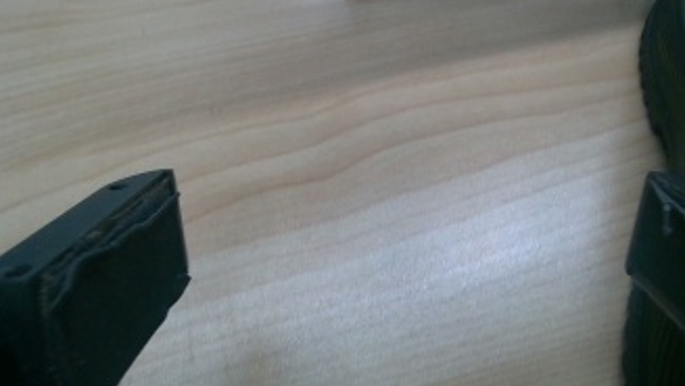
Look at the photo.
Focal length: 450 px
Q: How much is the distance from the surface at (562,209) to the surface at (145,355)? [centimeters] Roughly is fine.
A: 13 cm
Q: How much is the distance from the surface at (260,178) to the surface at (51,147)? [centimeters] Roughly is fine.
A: 8 cm
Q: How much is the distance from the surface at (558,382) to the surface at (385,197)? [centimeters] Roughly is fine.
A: 7 cm
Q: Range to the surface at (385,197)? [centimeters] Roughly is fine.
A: 15 cm
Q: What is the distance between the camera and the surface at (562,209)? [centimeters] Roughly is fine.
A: 15 cm
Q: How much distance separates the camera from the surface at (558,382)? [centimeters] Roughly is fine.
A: 12 cm
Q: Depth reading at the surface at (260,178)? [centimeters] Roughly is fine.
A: 16 cm
